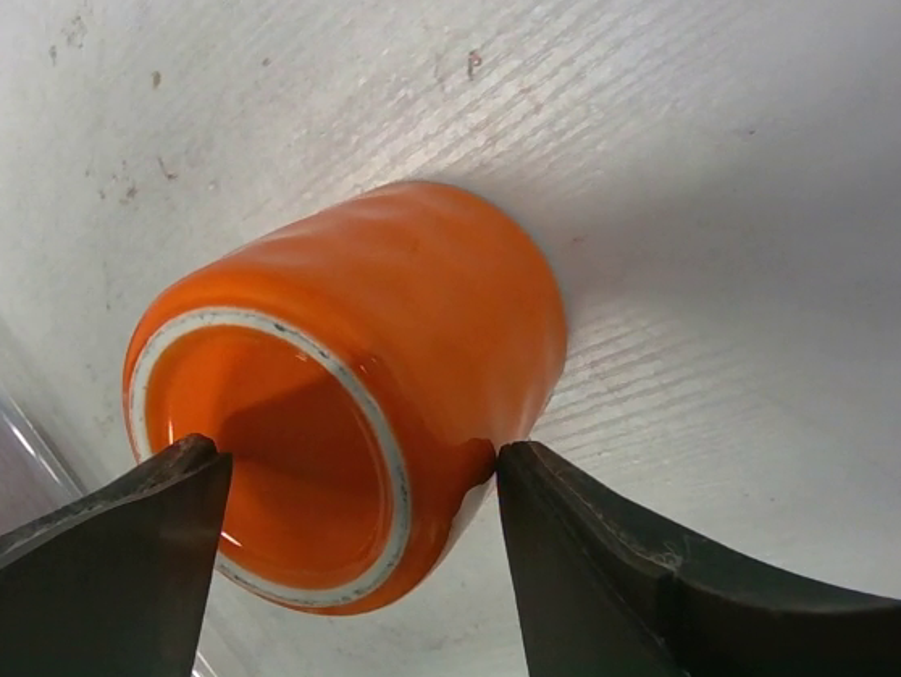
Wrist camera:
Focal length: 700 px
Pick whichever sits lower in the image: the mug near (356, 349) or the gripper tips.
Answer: the gripper tips
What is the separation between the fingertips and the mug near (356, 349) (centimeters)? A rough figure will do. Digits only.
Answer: 3
